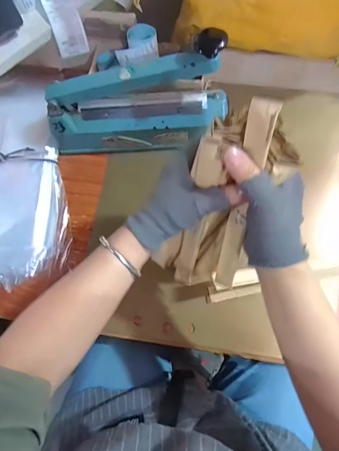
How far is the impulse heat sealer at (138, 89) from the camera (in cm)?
48.8
